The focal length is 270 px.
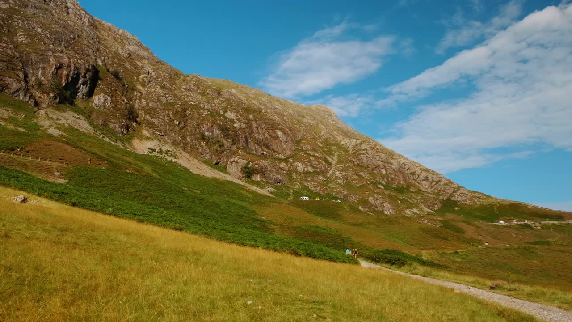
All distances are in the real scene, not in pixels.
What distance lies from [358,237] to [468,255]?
21297 mm

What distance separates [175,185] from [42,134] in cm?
3112

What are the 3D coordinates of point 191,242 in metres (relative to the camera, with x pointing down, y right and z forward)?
(6.25, -7.20, 21.02)

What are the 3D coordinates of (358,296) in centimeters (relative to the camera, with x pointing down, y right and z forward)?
(694, 373, 1408)

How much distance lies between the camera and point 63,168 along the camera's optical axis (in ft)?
141

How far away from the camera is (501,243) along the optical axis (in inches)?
2945

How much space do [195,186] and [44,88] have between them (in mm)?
55363

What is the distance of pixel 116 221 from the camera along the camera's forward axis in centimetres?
2297

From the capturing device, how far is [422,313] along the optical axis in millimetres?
13492

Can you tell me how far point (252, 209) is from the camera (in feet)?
211

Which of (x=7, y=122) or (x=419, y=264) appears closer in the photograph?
(x=419, y=264)

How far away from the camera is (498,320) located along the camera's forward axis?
14453 millimetres

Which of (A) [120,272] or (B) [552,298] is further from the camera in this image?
(B) [552,298]

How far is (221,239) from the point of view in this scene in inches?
1167

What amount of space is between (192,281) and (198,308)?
2.65 m

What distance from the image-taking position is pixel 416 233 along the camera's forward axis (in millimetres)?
68312

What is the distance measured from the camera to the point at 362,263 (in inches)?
1499

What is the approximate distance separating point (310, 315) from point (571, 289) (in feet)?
108

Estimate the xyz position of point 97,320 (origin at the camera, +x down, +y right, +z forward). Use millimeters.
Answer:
(4346, -5124, 7465)

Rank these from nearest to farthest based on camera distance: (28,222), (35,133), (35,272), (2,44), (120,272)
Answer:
(35,272)
(120,272)
(28,222)
(35,133)
(2,44)

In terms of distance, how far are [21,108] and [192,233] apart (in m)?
71.6

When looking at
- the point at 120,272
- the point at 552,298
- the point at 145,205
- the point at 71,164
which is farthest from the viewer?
the point at 71,164

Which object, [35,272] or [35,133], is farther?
[35,133]
